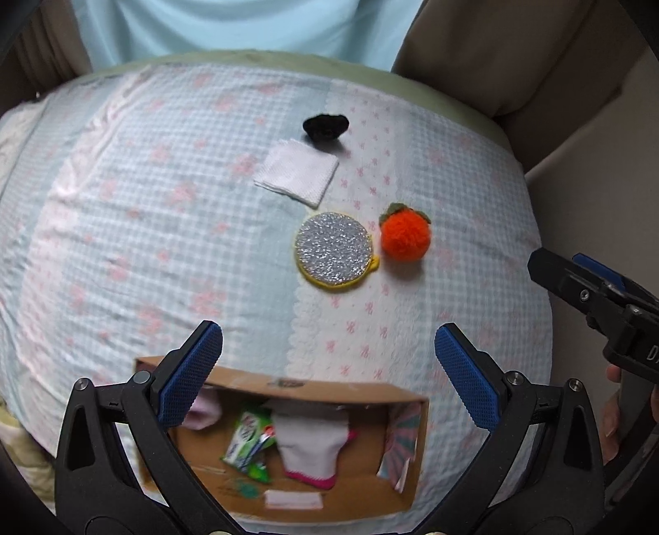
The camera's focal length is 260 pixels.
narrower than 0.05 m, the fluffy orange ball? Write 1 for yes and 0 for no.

0

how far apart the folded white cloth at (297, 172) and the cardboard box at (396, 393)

0.339 m

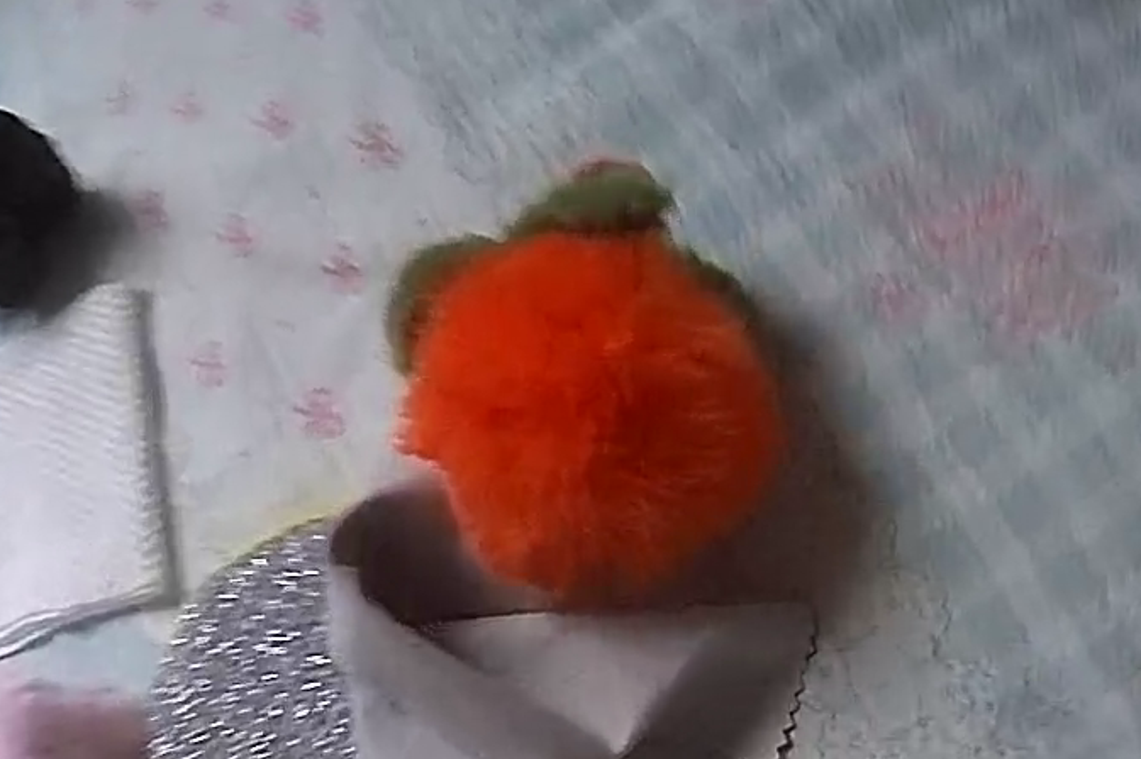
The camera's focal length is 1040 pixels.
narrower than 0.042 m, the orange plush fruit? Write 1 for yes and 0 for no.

0

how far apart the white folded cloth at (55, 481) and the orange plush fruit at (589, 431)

0.195 m

